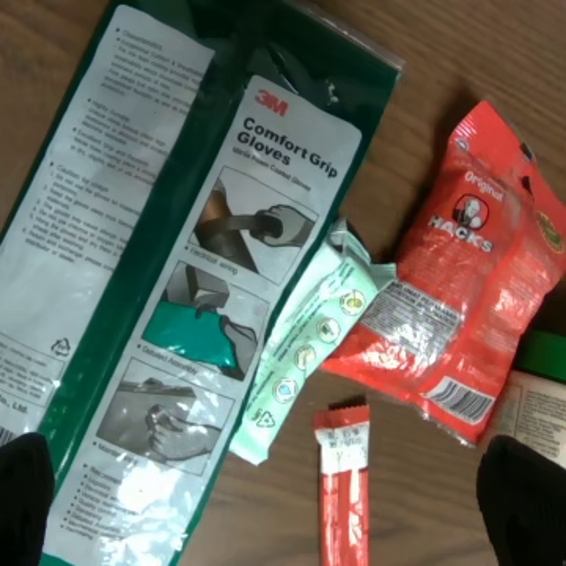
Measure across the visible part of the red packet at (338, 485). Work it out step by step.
True span ≈ 2.7 cm
Edges: (321, 485), (367, 485)
Span in pixels = 367 - 321 = 46 px
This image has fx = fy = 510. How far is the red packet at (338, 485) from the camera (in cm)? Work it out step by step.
Depth = focal length · true span / span in pixels = 510 · 2.7 / 46 = 29.9 cm
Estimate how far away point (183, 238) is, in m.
0.228
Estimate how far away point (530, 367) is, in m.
0.280
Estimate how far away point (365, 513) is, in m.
0.292
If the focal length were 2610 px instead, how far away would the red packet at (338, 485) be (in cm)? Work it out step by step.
Depth = focal length · true span / span in pixels = 2610 · 2.7 / 46 = 153.2 cm
